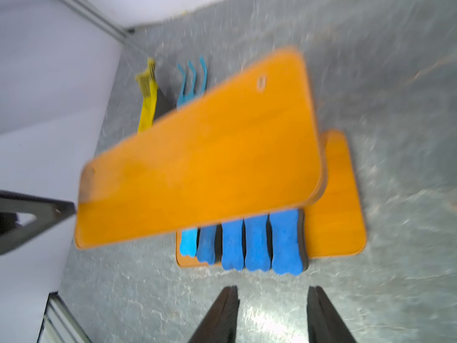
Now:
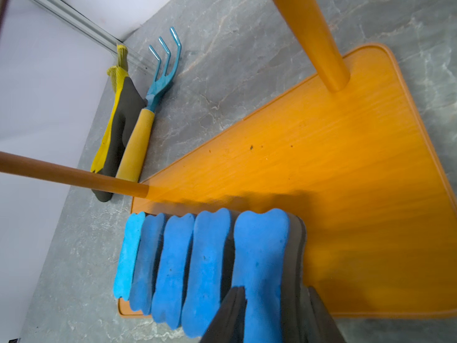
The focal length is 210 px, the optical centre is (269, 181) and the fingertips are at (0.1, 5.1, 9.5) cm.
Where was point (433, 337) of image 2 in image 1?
[350, 262]
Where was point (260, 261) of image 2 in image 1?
[286, 230]
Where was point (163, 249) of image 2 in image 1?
[223, 232]
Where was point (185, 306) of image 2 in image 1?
[246, 257]
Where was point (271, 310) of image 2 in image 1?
[294, 249]
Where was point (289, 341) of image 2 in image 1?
[303, 261]
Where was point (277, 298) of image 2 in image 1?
[296, 245]
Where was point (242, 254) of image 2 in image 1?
[276, 229]
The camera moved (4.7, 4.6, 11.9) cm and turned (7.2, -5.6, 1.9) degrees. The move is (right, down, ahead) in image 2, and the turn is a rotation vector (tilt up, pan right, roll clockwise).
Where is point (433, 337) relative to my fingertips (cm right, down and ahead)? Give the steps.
In image 1: (350, 262)
Lens distortion: small
Without the rotation = (350, 262) rotated by (-7.2, 5.6, -1.9) degrees = (384, 295)
Disparity in x = 384 - 433 = -49 px
Pixels from centre = 384 - 269 = 115 px
Depth = (focal length · move right - pixels from centre · move ahead) / disparity = (210 · 4.7 - 115 · 11.9) / (-49) = (987 - 1368.5) / (-49) = -381.5 / (-49) = 7.8 cm
Right of the camera ≈ 6.1 cm
Down from the camera ≈ 5.5 cm
From the fingertips = (right, down, depth) - fingertips = (6.1, 5.5, 7.8) - (0.1, 5.1, 9.5) = (6.0, 0.4, -1.7) cm
Between the fingers? no
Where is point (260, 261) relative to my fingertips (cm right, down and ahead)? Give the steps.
In image 1: (286, 230)
Lens distortion: small
Without the rotation = (286, 230) rotated by (-7.2, 5.6, -1.9) degrees = (310, 259)
Disparity in x = 310 - 260 = 50 px
Pixels from centre = 310 - 269 = 41 px
Depth = (focal length · move right - pixels from centre · move ahead) / disparity = (210 · 4.7 - 41 · 11.9) / 50 = (987 - 487.9) / 50 = 499.1 / 50 = 10.0 cm
Right of the camera ≈ -0.5 cm
Down from the camera ≈ 3.6 cm
From the fingertips = (right, down, depth) - fingertips = (-0.5, 3.6, 10.0) - (0.1, 5.1, 9.5) = (-0.6, -1.5, 0.5) cm
Between the fingers? maybe
